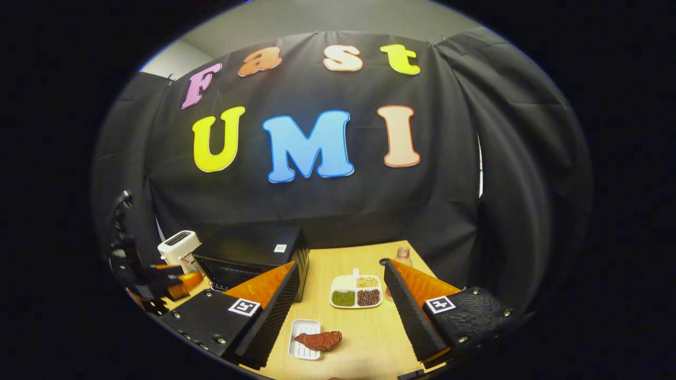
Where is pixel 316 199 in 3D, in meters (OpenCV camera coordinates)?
(-0.090, 0.026, 0.669)

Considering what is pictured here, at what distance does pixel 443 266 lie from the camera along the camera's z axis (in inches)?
27.07

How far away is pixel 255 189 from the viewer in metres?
0.638

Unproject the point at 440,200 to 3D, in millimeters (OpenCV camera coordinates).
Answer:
(472, 39, 692)

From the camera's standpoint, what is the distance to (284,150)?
2.041 ft

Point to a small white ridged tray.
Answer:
(301, 349)

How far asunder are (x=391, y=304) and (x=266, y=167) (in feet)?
2.292

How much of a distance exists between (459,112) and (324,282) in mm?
1026

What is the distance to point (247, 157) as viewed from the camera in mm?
609

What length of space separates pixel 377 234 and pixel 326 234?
8.79 inches

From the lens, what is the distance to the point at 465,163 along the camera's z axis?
2.105 feet

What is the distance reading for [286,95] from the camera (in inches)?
22.58

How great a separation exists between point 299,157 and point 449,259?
913 millimetres

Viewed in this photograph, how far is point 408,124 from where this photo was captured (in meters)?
0.639

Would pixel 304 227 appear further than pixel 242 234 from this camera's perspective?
Yes

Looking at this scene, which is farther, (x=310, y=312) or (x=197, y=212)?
(x=197, y=212)

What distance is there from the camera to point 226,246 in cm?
42.0
